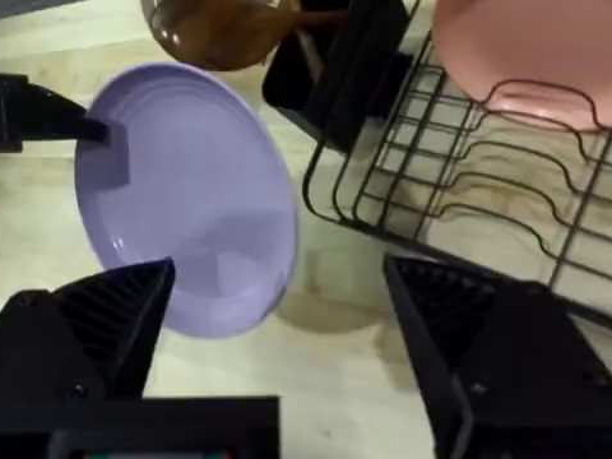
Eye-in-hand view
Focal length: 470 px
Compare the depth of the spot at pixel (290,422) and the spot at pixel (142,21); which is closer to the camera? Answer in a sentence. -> The spot at pixel (290,422) is closer.
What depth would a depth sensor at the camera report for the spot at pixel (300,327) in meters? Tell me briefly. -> About 0.466 metres from the camera.
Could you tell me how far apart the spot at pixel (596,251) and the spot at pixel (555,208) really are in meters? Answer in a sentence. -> The distance is about 0.047 metres.
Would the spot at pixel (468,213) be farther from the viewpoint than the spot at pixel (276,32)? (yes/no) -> yes
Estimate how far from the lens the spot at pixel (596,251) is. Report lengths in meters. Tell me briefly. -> Looks like 0.381 metres.
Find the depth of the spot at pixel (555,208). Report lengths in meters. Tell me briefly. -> Somewhere near 0.377 metres.
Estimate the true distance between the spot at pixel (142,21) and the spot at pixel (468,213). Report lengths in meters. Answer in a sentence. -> They're about 0.540 metres apart.
